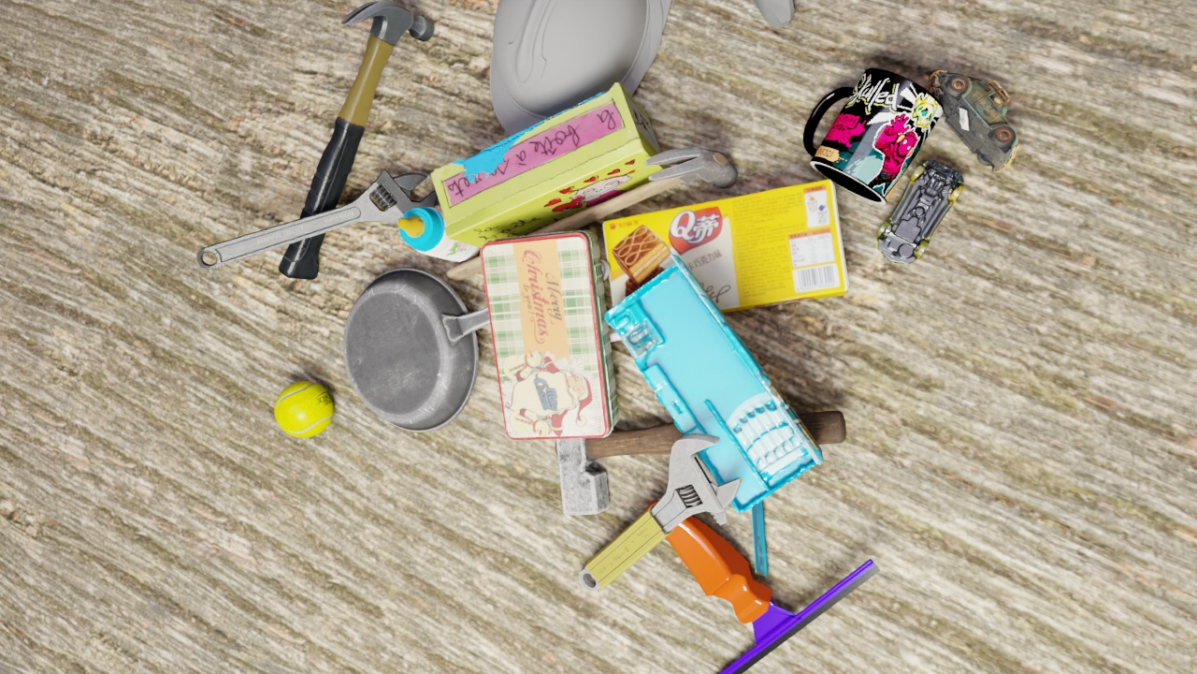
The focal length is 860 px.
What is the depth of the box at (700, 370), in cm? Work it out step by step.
Edges: (641, 286), (783, 486)
True size ~ 21.9 cm
Size in pixels = sqrt((783 - 641)**2 + (486 - 286)**2) = 245 px
Distance = focal length * true size / size in pixels = 860 * 21.9 / 245 = 76.9 cm
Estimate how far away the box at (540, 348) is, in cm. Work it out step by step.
Edges: (539, 235), (561, 438)
True size ~ 20.2 cm
Size in pixels = sqrt((561 - 539)**2 + (438 - 235)**2) = 204 px
Distance = focal length * true size / size in pixels = 860 * 20.2 / 204 = 85.2 cm
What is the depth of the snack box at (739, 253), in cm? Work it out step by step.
Edges: (608, 270), (842, 236)
True size ~ 23.8 cm
Size in pixels = sqrt((842 - 608)**2 + (270 - 236)**2) = 236 px
Distance = focal length * true size / size in pixels = 860 * 23.8 / 236 = 86.7 cm
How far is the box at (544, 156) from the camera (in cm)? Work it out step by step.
Edges: (443, 221), (650, 123)
True size ~ 23.7 cm
Size in pixels = sqrt((650 - 443)**2 + (221 - 123)**2) = 229 px
Distance = focal length * true size / size in pixels = 860 * 23.7 / 229 = 89.0 cm
